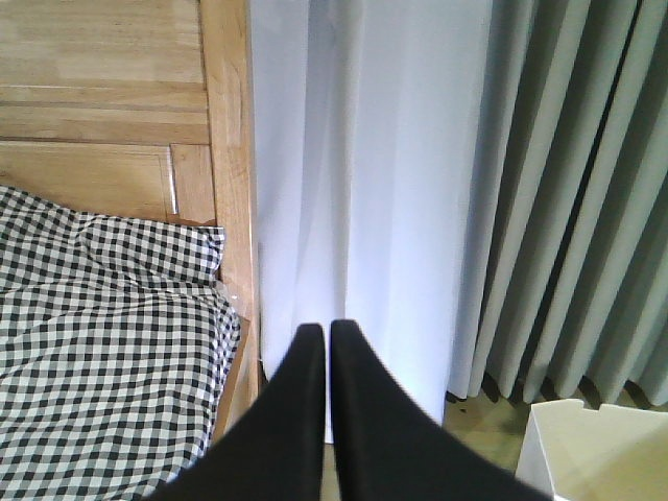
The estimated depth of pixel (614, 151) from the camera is 1.02 m.
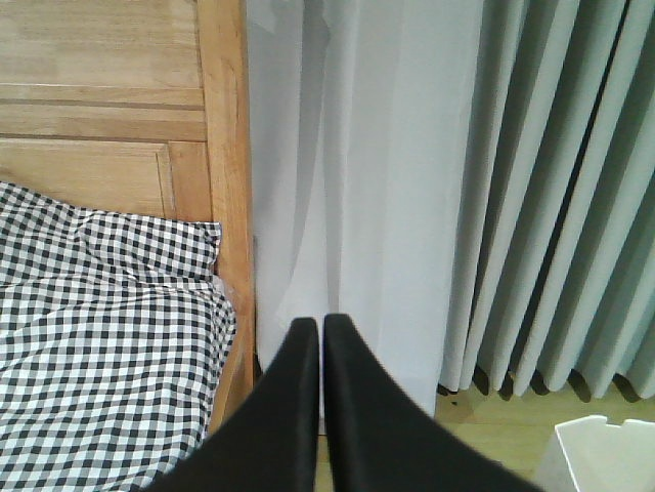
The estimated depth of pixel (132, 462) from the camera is 0.56 m.
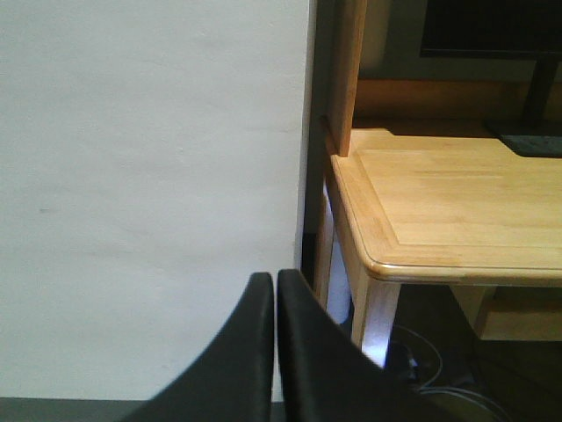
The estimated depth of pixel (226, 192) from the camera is 0.70 m.
